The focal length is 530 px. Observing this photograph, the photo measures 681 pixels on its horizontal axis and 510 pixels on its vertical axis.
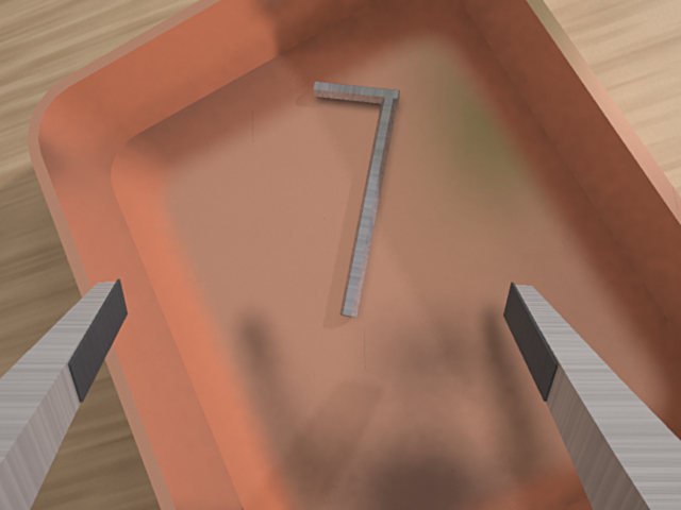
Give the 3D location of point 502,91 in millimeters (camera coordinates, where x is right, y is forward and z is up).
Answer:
(52, 171, 52)

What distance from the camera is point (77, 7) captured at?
0.21m

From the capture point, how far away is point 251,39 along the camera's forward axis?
0.567 feet

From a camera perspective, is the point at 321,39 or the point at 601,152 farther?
the point at 321,39

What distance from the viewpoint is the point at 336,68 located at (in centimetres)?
18.2

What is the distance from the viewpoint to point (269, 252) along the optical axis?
0.571ft

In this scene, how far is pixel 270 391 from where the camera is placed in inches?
6.54

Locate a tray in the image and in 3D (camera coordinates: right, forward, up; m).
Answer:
(268, 228), at (-0.024, 0.175, 0.009)

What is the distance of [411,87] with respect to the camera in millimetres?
176

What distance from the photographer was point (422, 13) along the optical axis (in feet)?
0.59

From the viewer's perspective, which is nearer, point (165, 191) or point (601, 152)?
point (601, 152)

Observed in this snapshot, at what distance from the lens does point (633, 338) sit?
0.15 m

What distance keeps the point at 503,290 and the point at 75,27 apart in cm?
18.7

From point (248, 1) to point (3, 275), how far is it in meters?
0.13

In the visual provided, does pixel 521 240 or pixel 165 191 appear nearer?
pixel 521 240

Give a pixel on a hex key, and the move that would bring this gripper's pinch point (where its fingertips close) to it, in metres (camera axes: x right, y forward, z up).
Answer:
(371, 180), offset (0.015, 0.037, 0.034)

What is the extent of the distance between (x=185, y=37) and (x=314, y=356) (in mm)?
104

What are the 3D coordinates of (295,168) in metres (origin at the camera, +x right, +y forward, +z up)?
(-0.015, 0.178, 0.029)

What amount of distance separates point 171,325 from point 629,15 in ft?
0.59
